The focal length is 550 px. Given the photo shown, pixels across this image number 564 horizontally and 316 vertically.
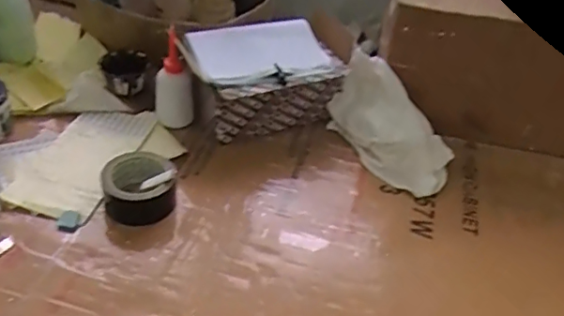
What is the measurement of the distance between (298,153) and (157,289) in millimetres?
314

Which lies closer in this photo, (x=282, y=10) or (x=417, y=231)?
(x=417, y=231)

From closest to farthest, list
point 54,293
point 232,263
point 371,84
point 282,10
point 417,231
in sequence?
1. point 54,293
2. point 232,263
3. point 417,231
4. point 371,84
5. point 282,10

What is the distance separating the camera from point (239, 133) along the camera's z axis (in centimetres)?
82.3

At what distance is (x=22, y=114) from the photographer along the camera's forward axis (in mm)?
770

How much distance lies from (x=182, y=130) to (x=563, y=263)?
578 millimetres

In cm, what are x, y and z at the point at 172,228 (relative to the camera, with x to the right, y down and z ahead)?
(-14.4, 9.2, 71.4)

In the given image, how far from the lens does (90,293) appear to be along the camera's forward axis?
625 millimetres

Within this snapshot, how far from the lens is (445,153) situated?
0.836 meters

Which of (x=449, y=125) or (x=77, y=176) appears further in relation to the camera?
(x=449, y=125)

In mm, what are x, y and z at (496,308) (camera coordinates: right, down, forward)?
(264, 185, 672)

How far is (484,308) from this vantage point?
0.667 m

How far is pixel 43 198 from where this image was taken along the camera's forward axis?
2.318 ft

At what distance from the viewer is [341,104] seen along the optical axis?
2.866ft

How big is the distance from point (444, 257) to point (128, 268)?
1.322ft

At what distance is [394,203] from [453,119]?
0.195 m

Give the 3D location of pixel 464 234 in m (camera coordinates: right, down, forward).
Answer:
(0.251, 0.106, 0.752)

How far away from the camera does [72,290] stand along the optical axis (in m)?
0.620

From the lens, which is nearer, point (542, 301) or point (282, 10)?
point (542, 301)

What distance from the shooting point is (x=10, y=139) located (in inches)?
30.25

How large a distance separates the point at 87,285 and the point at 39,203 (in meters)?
0.142

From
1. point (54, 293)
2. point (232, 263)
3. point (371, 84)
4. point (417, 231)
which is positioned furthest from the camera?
point (371, 84)

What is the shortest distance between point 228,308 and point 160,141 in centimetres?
30.2
